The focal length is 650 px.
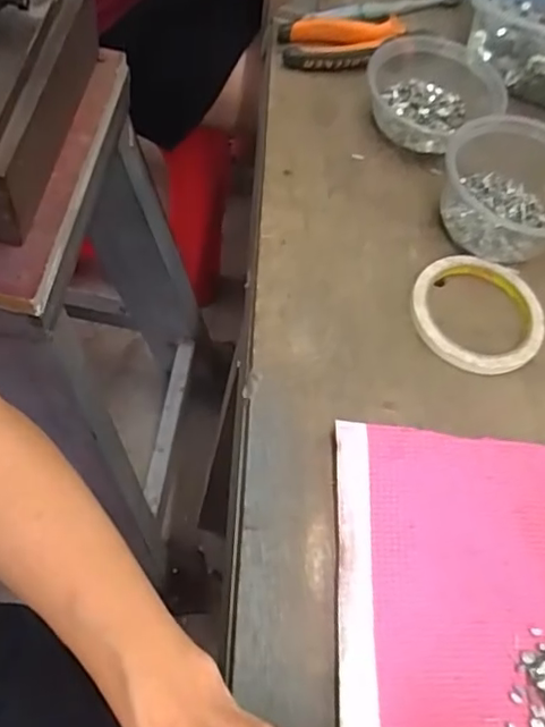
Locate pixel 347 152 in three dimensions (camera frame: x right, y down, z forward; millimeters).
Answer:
(60, -178, 569)

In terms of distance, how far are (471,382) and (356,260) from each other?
0.125 meters

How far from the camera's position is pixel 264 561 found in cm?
38.2

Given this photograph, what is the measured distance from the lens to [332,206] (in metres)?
0.534

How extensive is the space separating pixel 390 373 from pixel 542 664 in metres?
0.198

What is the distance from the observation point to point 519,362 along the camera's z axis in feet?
1.569

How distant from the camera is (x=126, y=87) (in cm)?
64.6

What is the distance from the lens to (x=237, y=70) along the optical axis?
2.672 feet

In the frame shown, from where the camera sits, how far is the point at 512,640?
1.229ft

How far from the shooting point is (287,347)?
0.456 m

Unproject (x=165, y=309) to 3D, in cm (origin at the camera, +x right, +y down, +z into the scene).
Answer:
(-17.3, -8.2, 100.4)

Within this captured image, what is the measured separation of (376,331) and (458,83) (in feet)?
0.932

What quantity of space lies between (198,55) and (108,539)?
3.342ft

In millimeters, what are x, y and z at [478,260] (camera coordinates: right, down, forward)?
(154, -77, 515)

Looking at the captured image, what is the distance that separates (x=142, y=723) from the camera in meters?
0.273

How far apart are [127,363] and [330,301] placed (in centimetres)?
79.0

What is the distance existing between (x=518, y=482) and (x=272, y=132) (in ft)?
1.110

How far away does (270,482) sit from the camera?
1.337ft
